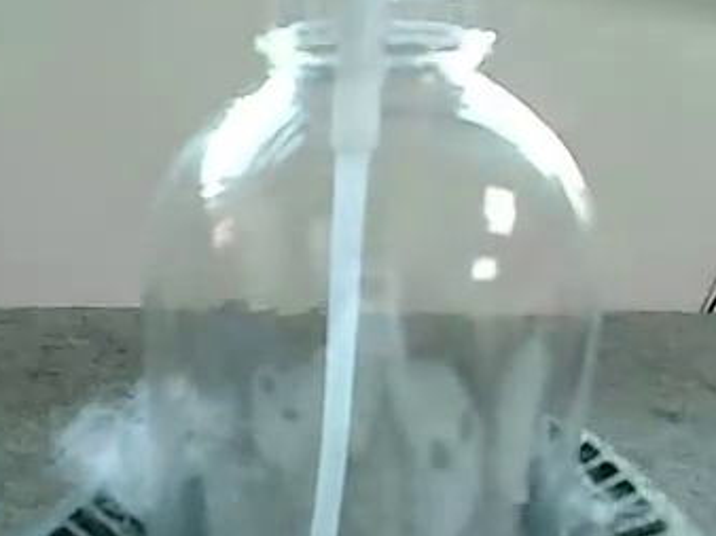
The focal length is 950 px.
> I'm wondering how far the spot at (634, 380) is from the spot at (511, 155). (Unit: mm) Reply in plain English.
That's roughly 466 millimetres.
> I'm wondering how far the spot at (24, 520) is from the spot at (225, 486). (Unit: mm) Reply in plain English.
That's roughly 245 millimetres.
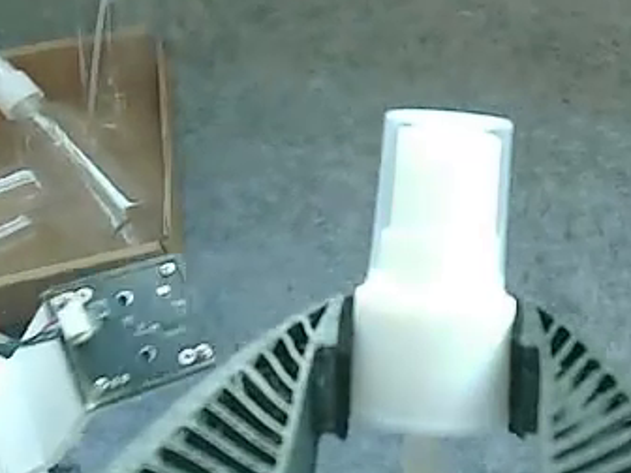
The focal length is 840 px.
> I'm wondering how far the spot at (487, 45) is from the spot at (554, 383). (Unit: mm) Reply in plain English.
That's roughly 426 millimetres.
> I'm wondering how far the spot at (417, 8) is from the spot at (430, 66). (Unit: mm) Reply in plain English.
That's roughly 50 millimetres.
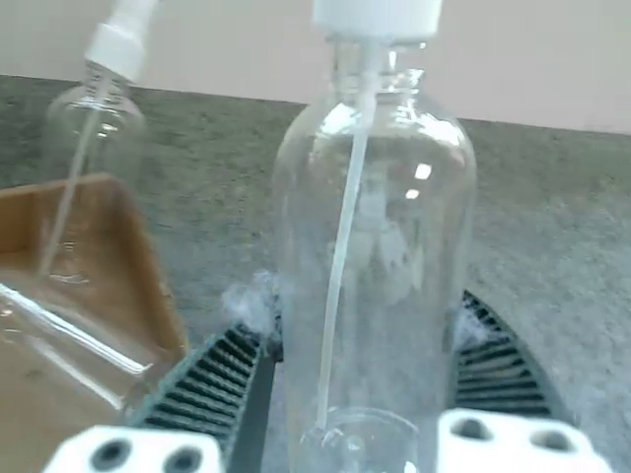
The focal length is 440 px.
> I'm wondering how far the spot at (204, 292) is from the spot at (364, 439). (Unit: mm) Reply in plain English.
That's roughly 164 millimetres.
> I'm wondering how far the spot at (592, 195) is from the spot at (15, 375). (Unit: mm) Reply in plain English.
That's roughly 429 millimetres.
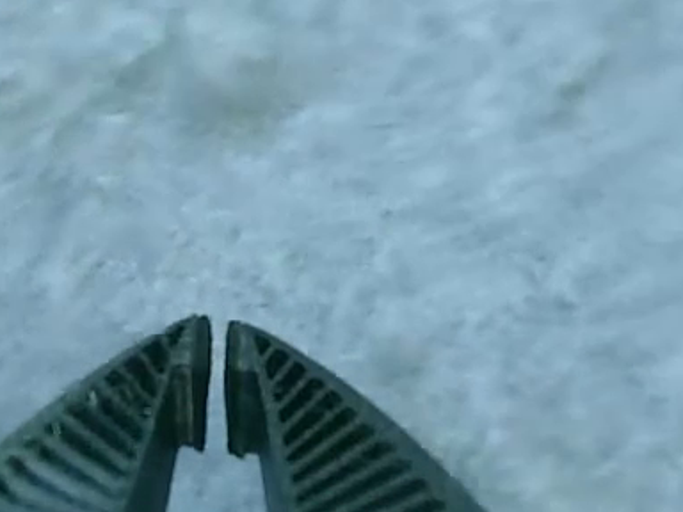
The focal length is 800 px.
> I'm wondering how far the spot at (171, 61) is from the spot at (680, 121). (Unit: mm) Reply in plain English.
That's roughly 88 millimetres.
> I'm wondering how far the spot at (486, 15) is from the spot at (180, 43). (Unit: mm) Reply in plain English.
That's roughly 55 millimetres.
